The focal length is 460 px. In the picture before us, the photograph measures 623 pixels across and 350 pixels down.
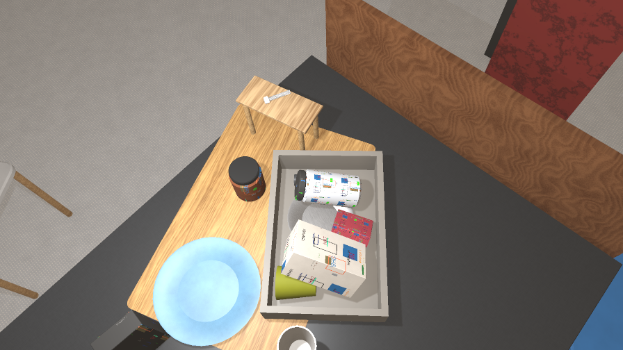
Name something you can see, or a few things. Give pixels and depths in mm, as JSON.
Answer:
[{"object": "plate", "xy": [206, 291], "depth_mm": 1034}, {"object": "cup", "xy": [292, 287], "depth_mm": 966}, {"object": "jar", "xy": [247, 178], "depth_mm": 1043}, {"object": "box", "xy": [352, 226], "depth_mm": 1016}]

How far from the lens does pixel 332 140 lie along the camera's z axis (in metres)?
1.20

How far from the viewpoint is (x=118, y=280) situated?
41.66 inches

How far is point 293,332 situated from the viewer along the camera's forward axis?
3.040 feet

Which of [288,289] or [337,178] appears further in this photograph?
[337,178]

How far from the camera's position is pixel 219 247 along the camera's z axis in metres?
1.07

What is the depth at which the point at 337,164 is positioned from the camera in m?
1.13

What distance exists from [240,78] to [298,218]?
1541 mm

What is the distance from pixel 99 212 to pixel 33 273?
14.71 inches

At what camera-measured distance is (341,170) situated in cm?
115.6

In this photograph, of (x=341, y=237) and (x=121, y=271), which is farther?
(x=121, y=271)

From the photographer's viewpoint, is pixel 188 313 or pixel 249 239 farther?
pixel 249 239

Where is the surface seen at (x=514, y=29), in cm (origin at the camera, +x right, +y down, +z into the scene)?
(81.5, -58.4, 185.1)

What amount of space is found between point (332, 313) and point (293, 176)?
367 mm

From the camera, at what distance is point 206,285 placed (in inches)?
40.91

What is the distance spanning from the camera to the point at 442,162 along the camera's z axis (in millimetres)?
1159

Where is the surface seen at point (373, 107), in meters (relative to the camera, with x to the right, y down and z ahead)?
(0.167, -0.180, 1.241)

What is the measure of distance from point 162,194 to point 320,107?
1.481 ft
